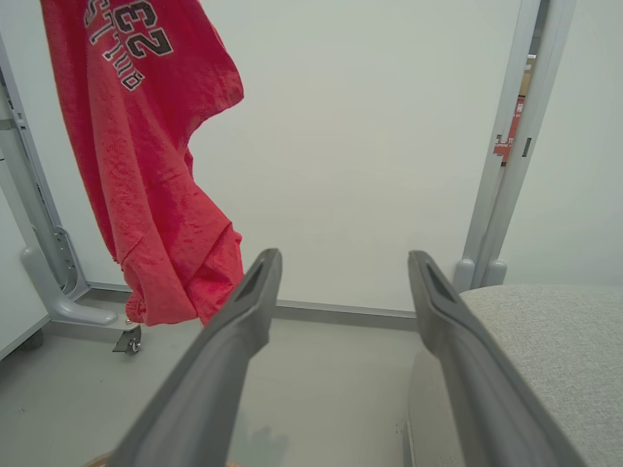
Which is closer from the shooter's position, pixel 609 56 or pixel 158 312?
pixel 158 312

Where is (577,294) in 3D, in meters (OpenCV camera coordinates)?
(0.339, 0.077, 0.370)

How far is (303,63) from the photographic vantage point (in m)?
0.60

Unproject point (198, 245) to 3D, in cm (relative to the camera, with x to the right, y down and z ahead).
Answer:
(-11.0, 1.2, 31.7)

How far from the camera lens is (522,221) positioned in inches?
25.03

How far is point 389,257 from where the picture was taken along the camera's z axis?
72.2 centimetres

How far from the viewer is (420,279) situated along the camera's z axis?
0.300ft

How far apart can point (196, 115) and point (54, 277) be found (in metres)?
0.74

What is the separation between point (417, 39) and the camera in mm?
548

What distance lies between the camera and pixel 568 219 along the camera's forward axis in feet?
2.02

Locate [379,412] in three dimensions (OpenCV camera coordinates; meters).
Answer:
(0.139, 0.368, 0.614)

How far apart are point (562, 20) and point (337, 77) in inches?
14.92

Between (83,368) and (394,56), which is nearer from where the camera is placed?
(394,56)

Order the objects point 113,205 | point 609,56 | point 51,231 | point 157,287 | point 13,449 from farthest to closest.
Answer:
point 51,231, point 13,449, point 609,56, point 157,287, point 113,205

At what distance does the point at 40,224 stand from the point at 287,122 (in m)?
0.67

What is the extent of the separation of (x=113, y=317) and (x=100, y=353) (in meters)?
0.10

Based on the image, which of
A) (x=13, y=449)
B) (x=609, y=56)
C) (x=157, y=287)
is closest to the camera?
(x=157, y=287)

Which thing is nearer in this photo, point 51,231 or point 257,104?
point 257,104

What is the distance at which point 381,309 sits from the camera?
782 mm

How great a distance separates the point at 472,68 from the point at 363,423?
0.69 m

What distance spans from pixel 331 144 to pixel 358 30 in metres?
0.20

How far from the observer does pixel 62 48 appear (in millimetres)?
231

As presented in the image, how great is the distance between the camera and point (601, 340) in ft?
0.95
